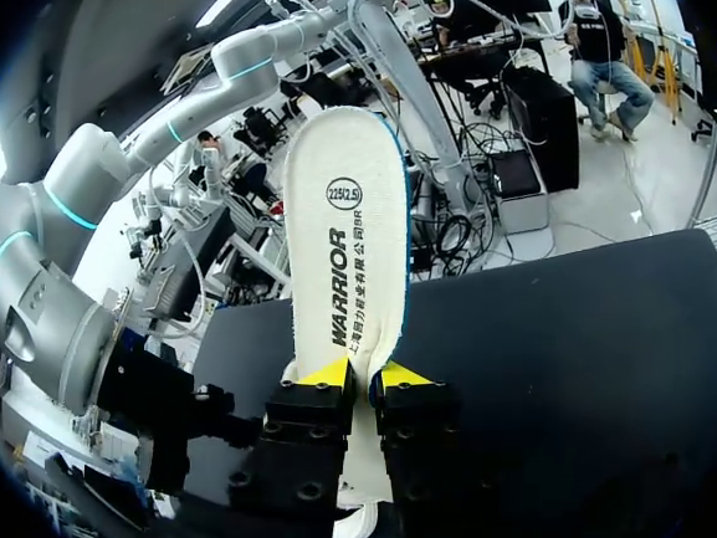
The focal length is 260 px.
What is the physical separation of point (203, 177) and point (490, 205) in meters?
1.975

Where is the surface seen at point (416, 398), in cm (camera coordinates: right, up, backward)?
(1.9, -4.2, -7.6)

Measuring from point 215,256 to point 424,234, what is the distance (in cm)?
108.9

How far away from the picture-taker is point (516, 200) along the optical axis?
2.867 feet

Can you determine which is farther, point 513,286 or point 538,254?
point 538,254

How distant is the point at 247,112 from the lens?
4.310 metres

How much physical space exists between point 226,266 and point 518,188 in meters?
2.097

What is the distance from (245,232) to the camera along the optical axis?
1.885 m

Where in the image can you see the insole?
[344,221]

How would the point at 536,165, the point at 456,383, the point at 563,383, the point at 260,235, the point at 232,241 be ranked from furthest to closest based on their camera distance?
the point at 260,235, the point at 232,241, the point at 536,165, the point at 456,383, the point at 563,383

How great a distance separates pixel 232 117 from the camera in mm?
4197

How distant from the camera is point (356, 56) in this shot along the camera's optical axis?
2.550 ft

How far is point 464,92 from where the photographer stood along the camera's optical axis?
5.580ft

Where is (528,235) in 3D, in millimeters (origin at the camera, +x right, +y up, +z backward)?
(754, 147, -985)

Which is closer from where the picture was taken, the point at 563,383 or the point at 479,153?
the point at 563,383

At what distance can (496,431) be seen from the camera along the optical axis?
21.6 cm

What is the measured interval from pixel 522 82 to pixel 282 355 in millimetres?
1479

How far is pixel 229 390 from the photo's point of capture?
481 mm
